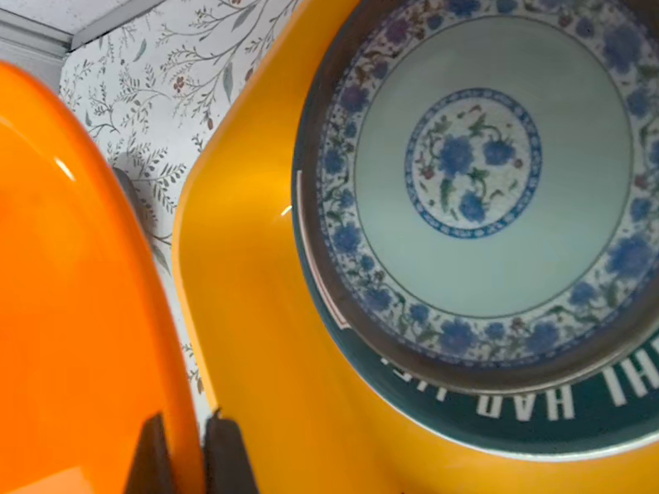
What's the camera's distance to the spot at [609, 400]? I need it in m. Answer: 0.191
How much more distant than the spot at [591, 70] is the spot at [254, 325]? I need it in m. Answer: 0.112
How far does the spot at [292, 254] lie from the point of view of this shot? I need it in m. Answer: 0.338
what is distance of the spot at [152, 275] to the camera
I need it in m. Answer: 0.082
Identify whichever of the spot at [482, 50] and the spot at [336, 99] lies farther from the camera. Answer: spot at [336, 99]
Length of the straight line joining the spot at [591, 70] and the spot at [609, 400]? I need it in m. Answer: 0.094
